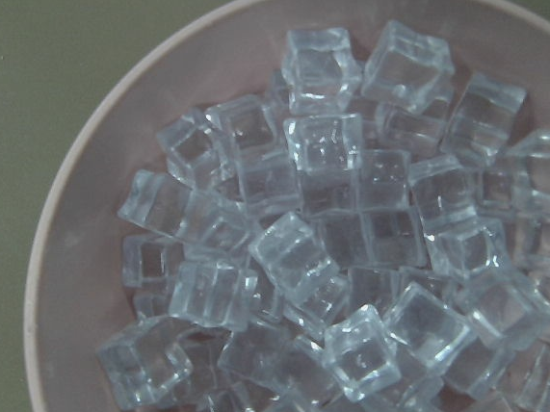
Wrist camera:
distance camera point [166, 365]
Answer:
It's roughly 15.6 cm from the lens.
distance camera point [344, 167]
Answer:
It's roughly 16.8 cm from the lens.
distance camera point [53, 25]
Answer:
It's roughly 24.2 cm from the lens.
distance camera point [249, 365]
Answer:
It's roughly 16.4 cm from the lens.
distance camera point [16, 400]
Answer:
It's roughly 21.4 cm from the lens.
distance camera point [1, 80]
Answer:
It's roughly 23.8 cm from the lens.
